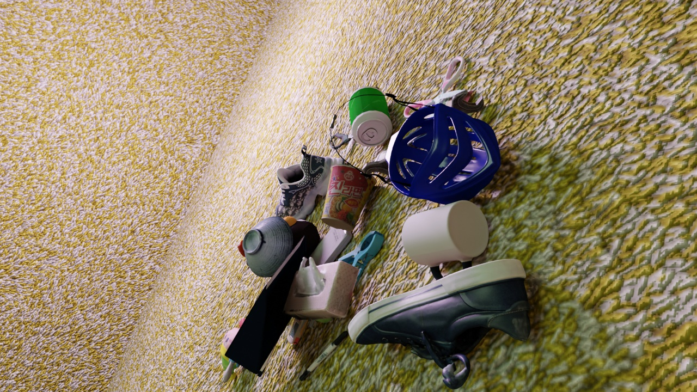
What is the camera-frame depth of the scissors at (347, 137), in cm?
126.3
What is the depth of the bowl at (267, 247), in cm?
107.8
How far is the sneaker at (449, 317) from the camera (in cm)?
64.5
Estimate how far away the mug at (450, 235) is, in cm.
71.0
